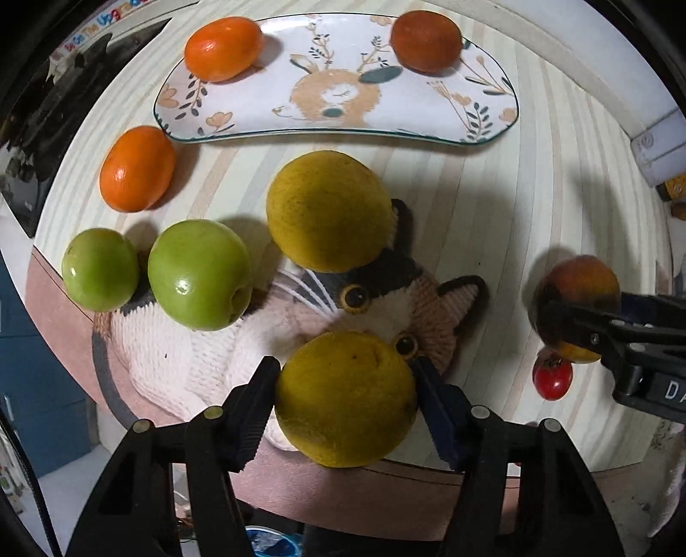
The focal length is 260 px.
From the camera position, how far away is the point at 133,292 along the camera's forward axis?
5.30 inches

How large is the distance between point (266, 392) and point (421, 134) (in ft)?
0.491

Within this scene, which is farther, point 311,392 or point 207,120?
point 207,120

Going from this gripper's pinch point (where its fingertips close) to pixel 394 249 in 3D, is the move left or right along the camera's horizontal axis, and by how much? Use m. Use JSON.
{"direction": "right", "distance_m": 0.028}

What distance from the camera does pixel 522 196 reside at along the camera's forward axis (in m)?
0.150

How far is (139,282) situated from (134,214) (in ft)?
0.184

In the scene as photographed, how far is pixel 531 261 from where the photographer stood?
147 millimetres

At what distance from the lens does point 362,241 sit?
0.351 ft

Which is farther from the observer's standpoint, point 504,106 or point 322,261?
point 504,106

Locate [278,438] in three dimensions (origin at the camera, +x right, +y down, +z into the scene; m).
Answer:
(-0.041, 0.091, 0.140)

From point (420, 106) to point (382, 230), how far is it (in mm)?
113

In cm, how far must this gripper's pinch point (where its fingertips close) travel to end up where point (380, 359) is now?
3.8

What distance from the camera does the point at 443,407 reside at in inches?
3.08

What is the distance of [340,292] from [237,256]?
0.060 metres

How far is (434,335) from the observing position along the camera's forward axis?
144mm

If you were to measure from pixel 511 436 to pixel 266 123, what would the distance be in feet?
0.661

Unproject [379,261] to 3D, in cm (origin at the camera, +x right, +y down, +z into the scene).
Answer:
(2.0, -1.7, 14.7)

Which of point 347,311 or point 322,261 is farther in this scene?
point 347,311

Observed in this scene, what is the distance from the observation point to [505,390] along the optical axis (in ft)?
0.467

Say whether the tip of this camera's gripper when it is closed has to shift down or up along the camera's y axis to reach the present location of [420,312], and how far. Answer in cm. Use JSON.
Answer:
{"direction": "up", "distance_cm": 2.2}

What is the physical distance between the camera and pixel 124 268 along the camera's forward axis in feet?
0.394

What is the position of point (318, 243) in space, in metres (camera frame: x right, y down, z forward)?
(-0.010, -0.019, 0.102)

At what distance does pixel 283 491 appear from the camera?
0.138m

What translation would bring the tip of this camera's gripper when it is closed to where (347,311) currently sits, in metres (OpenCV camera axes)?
(0.002, -0.024, 0.015)

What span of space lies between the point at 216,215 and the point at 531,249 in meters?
0.213
